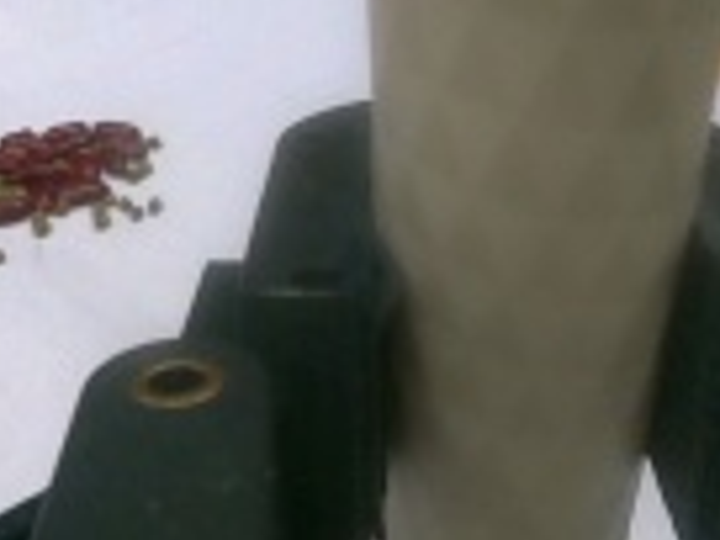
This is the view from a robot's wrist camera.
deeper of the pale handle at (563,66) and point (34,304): point (34,304)
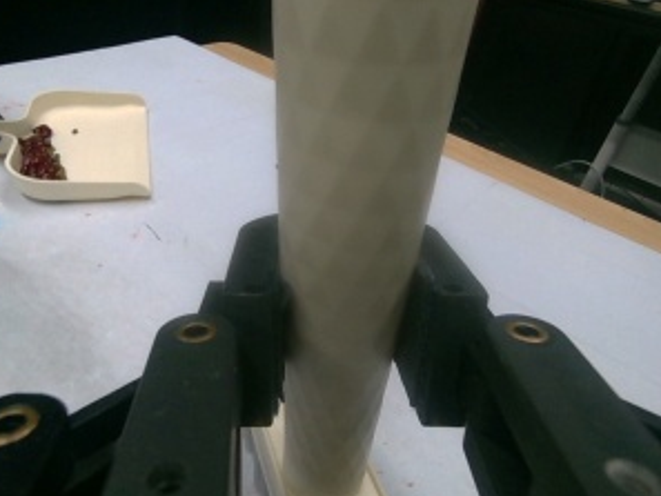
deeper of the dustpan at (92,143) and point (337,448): the dustpan at (92,143)
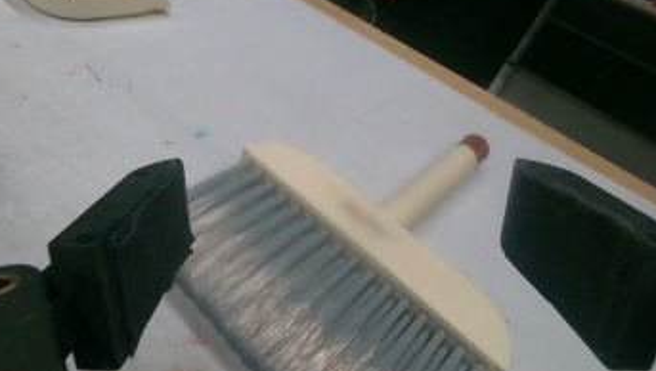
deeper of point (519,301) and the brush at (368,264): point (519,301)
